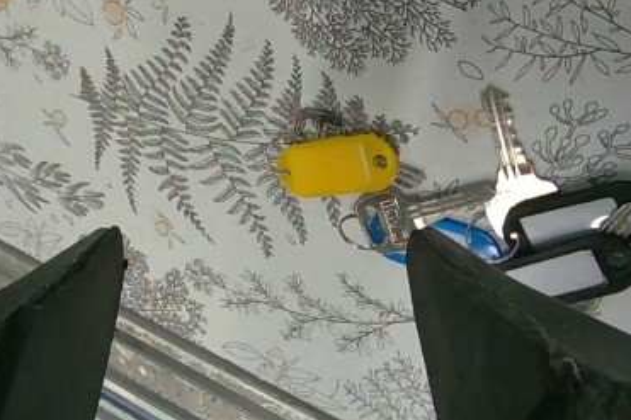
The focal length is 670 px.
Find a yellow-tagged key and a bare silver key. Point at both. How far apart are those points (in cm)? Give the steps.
Yellow-tagged key: pixel (337, 165), depth ≈ 24.8 cm
Bare silver key: pixel (519, 182), depth ≈ 22.2 cm
Difference in the image plane ≈ 5.9 cm
Depth difference = 24.8 - 22.2 = 2.6 cm
Distance = sqrt(difference in the image plane^2 + depth difference^2) = sqrt(5.9^2 + 2.6^2) = 6.4 cm
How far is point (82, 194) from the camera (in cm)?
33.0
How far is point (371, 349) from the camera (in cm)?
27.4
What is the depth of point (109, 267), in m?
0.14
